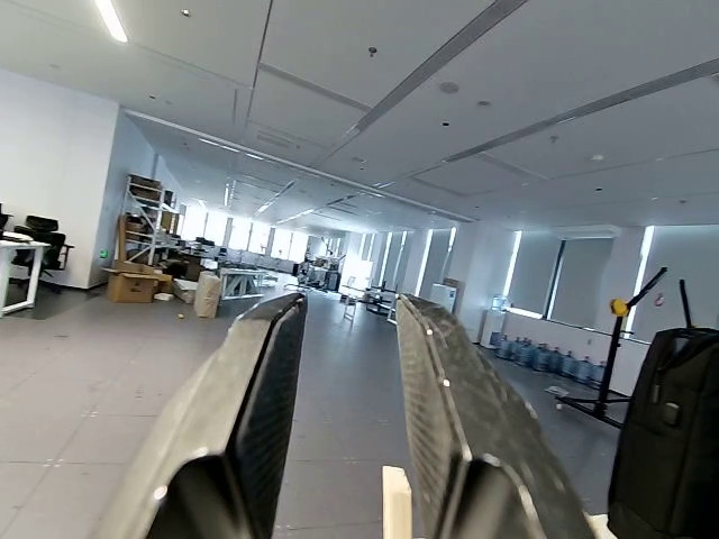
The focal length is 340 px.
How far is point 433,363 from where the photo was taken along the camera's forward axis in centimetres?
6.5

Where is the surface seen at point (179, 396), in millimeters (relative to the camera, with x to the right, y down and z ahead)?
(-32, 19, 61)

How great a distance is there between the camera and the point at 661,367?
0.642 metres

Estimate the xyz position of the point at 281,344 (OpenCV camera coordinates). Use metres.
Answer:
(-0.017, 0.012, 0.073)

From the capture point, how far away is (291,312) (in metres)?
0.080

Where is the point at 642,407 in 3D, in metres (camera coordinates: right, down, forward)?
(0.543, 0.230, 0.655)

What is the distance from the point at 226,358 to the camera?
0.215ft

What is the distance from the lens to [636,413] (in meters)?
0.664

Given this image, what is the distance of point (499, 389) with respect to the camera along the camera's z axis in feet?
0.199

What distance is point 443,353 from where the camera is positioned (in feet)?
0.217

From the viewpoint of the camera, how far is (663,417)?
2.005 feet

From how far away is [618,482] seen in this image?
26.88 inches
